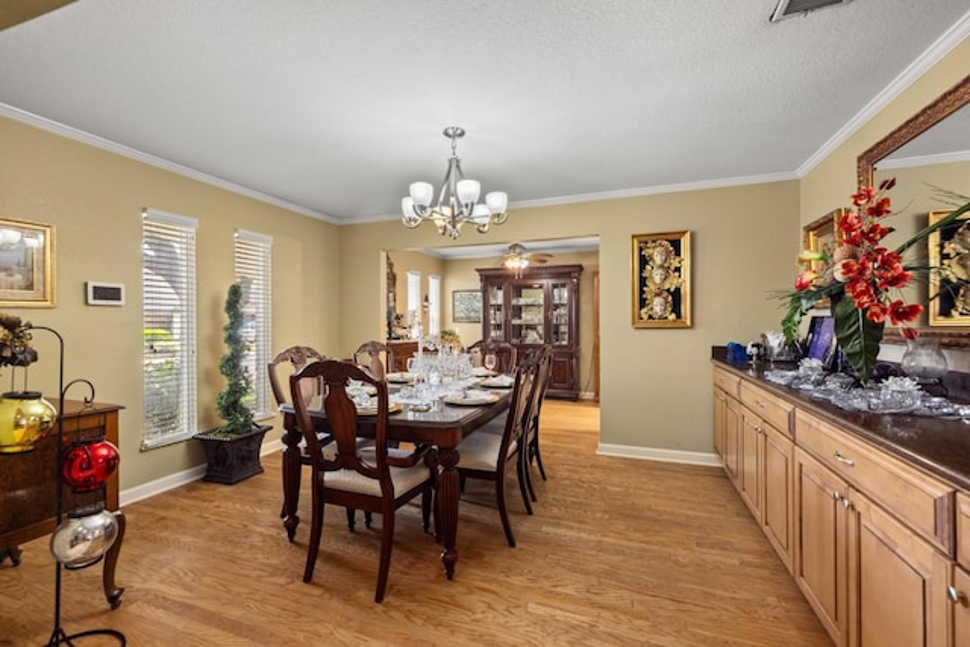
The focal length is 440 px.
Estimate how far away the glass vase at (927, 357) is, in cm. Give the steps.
Opposite edges: (900, 362), (948, 362)
True size ≈ 20.3 cm
Size in pixels = 948 − 900 = 48 px
Distance = focal length × true size ÷ size in pixels = 440 × 20.3 ÷ 48 = 186.1 cm
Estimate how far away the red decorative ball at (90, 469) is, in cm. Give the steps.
Opposite edges: (61, 466), (118, 466)
True size ≈ 20.5 cm
Size in pixels = 118 − 61 = 57 px
Distance = focal length × true size ÷ size in pixels = 440 × 20.5 ÷ 57 = 158.2 cm
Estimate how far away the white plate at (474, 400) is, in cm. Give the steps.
Opposite edges: (444, 402), (499, 398)
True size ≈ 32.2 cm
Size in pixels = √((499 − 444)² + (402 − 398)²) = 55 px
Distance = focal length × true size ÷ size in pixels = 440 × 32.2 ÷ 55 = 257.6 cm
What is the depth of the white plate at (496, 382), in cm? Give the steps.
Opposite edges: (479, 382), (514, 381)
True size ≈ 26.2 cm
Size in pixels = √((514 − 479)² + (382 − 381)²) = 35 px
Distance = focal length × true size ÷ size in pixels = 440 × 26.2 ÷ 35 = 329.4 cm
